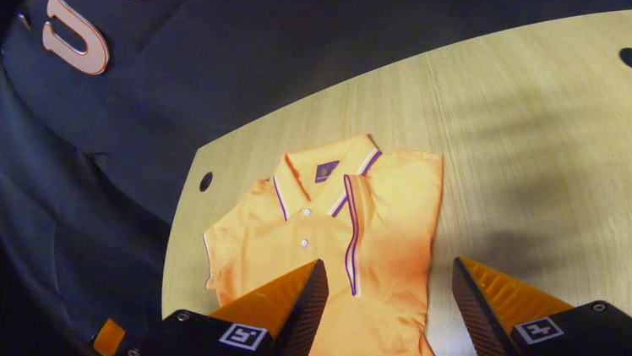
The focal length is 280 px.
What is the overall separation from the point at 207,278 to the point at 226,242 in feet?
0.298

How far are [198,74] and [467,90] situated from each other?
0.449 meters

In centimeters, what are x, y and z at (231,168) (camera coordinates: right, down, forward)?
(-17.4, -1.8, 53.7)

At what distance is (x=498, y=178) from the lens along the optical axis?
0.216 metres

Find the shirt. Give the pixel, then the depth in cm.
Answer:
(353,314), 24.3 cm

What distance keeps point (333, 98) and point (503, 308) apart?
42.4 centimetres

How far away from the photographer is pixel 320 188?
13.67 inches

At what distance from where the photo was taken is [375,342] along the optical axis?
0.704 feet

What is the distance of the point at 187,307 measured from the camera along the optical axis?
0.435 meters

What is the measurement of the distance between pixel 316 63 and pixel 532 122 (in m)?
0.336

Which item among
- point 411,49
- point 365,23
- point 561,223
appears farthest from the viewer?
point 411,49

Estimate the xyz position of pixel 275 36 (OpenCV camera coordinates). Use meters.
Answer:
(-0.071, -0.231, 0.348)

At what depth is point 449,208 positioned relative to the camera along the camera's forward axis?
23.7 centimetres

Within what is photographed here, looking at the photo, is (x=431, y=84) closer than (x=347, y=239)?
No

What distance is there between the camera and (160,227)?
2.678 ft

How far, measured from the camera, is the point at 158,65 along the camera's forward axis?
40.4 cm

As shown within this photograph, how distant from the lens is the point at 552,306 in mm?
64

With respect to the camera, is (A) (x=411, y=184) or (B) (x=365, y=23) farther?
(B) (x=365, y=23)

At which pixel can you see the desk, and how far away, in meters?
[581,179], 0.155 meters
